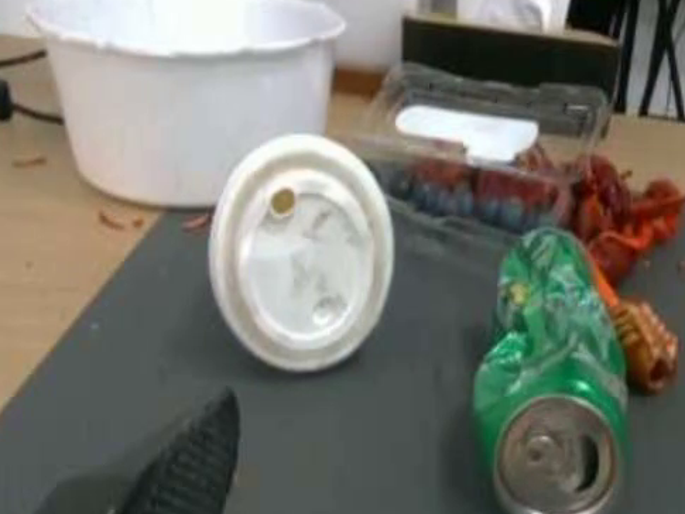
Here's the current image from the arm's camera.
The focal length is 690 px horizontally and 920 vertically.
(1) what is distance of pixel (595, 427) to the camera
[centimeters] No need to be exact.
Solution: Around 26cm.
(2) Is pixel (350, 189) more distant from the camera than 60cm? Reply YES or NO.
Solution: NO
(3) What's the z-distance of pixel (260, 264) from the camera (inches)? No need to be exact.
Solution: Looks like 14in.
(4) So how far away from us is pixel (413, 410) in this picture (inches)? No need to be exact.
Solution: Maybe 14in.
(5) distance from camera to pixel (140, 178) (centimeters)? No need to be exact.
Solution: Close to 52cm.
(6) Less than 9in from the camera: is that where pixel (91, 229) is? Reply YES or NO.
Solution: NO
